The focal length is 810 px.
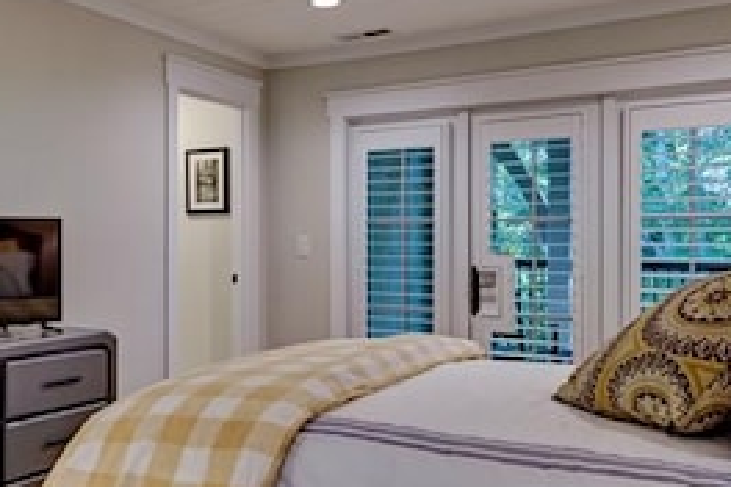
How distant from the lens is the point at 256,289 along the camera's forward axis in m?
5.04

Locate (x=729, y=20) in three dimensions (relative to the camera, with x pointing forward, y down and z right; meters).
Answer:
(4.17, -1.03, 1.64)

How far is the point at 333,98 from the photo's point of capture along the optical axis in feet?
16.4

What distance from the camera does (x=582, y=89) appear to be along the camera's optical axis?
4.40 m

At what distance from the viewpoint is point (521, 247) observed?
4578 mm

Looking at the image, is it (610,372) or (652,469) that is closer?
(652,469)

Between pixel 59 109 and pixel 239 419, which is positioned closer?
pixel 239 419

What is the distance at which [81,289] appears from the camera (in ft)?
12.1

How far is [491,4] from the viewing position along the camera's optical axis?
4.21 metres

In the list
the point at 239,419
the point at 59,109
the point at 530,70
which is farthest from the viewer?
the point at 530,70

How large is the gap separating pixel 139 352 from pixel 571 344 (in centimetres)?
224

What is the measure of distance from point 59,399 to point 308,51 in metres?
2.87

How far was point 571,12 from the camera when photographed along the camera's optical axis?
4383mm

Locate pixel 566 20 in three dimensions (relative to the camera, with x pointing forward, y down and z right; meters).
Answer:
(4.43, -1.14, 0.98)

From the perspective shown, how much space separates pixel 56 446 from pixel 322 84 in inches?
116

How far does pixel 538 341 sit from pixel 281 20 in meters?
2.19

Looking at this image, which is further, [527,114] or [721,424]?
[527,114]

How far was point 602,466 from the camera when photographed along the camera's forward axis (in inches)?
60.9

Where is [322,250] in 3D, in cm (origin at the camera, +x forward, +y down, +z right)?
(505, 4, -30)

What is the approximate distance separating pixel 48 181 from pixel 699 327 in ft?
8.99

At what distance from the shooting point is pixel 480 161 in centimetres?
468

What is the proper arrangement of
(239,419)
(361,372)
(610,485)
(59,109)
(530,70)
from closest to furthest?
(610,485), (239,419), (361,372), (59,109), (530,70)

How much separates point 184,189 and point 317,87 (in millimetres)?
1075
